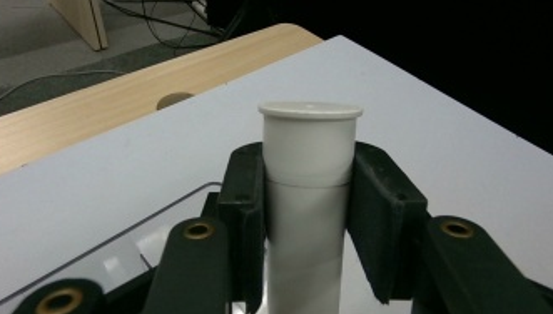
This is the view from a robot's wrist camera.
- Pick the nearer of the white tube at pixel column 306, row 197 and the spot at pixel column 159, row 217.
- The white tube at pixel column 306, row 197 is closest.
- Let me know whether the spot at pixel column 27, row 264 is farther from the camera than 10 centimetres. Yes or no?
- yes
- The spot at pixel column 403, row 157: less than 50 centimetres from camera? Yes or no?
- yes
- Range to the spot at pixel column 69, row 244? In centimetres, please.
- Approximately 24.5 centimetres.
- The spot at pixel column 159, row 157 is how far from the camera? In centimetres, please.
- Roughly 30.7 centimetres.
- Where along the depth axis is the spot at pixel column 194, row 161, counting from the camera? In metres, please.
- The depth is 0.310 metres.
